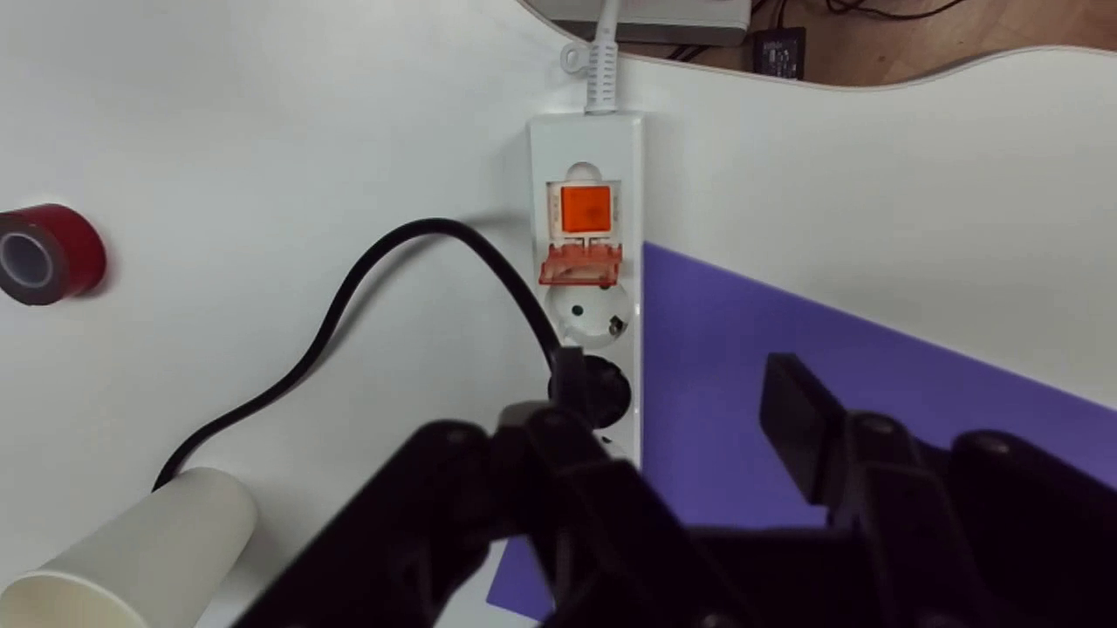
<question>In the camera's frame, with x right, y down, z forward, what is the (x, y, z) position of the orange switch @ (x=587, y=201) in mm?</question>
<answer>11, -49, 275</answer>
